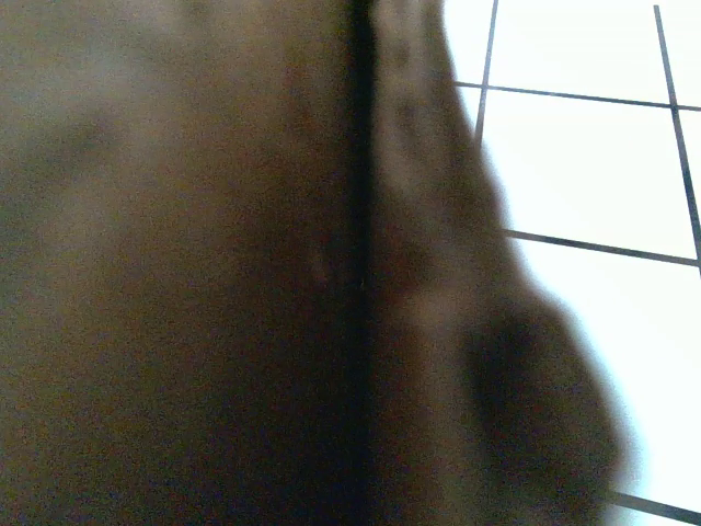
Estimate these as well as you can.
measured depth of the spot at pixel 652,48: 25.4 cm
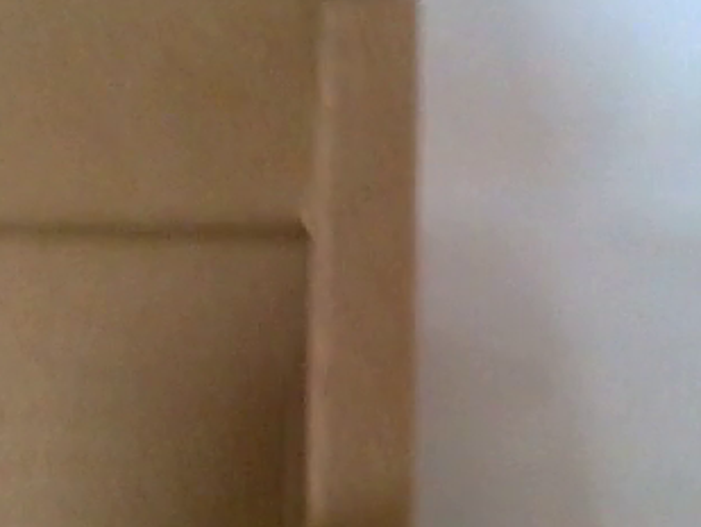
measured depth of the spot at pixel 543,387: 11.8 cm
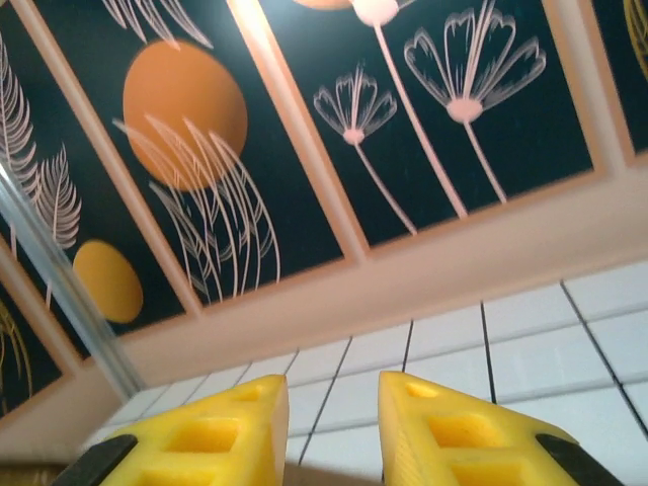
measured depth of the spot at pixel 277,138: 59.6 cm
